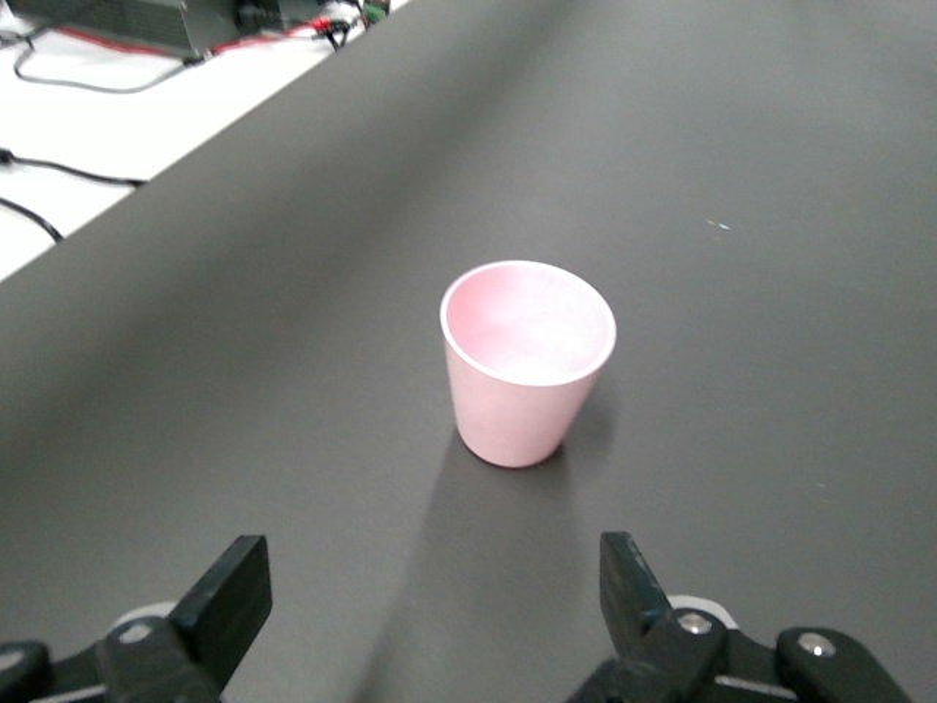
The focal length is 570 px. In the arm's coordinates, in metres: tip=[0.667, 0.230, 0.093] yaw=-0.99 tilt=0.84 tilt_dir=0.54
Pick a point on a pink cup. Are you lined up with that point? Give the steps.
Pink cup: at (529, 330)
Going straight down, the gripper lands at: (442, 658)
Error right in the picture ≈ 0.041 m
Error up in the picture ≈ 0.137 m
Picture right, in the arm's axes = (cos(yaw), sin(yaw)) = (cos(-0.99), sin(-0.99)) = (0.549, -0.836)
Picture up, in the arm's axes = (-sin(yaw), cos(yaw)) = (0.836, 0.549)
Move = error right · picture right + error up · picture up = 0.041 · (0.549, -0.836) + 0.137 · (0.836, 0.549) = (0.137, 0.041) m
Target = tip + move = (0.667, 0.230) + (0.137, 0.041) = (0.804, 0.271) m
Length of the move = √(0.137² + 0.041²) = 0.143 m
Lined up (within 0.02 m)? 0.143 ≥ 0.02, so no
